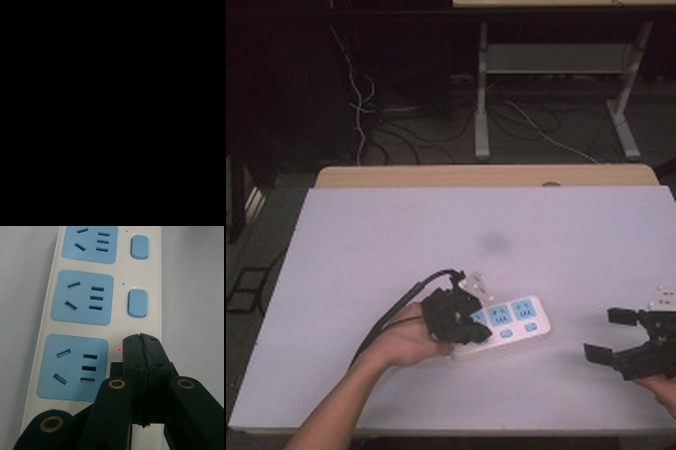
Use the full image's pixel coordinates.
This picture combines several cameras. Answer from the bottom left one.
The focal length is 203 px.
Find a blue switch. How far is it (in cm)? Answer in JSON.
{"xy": [137, 303], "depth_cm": 12.3}
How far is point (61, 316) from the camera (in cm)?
11.6
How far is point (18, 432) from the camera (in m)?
0.124
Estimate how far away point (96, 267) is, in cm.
12.8
